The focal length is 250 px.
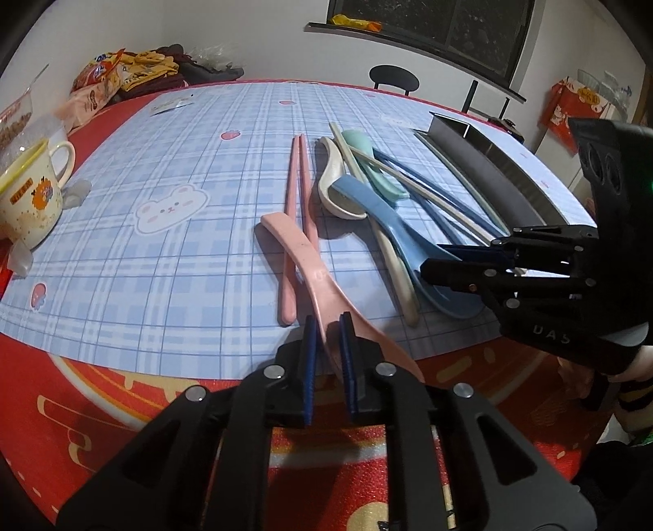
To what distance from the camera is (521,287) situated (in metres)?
0.09

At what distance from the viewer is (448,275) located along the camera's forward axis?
13.7 centimetres

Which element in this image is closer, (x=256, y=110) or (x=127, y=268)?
(x=127, y=268)

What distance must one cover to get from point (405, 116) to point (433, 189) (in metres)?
0.26

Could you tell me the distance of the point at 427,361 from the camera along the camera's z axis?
12.7 centimetres

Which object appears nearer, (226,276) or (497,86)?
(226,276)

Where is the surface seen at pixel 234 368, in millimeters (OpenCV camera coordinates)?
(-46, 53, 112)

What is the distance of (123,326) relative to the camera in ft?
0.36

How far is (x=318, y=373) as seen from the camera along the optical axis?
117 millimetres

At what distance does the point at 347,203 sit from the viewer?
182mm

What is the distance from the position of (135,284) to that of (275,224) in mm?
104

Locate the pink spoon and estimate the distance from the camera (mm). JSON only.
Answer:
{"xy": [304, 261], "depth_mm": 142}

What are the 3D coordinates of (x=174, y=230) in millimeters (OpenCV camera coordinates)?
(-111, -23, 159)

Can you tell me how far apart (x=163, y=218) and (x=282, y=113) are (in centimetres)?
25.1

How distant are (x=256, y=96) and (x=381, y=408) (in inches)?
19.35

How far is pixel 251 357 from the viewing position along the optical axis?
0.383ft

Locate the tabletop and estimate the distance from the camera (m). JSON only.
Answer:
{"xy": [183, 253], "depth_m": 0.149}

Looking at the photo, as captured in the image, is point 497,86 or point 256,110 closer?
point 256,110

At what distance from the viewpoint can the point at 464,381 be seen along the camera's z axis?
0.12 metres
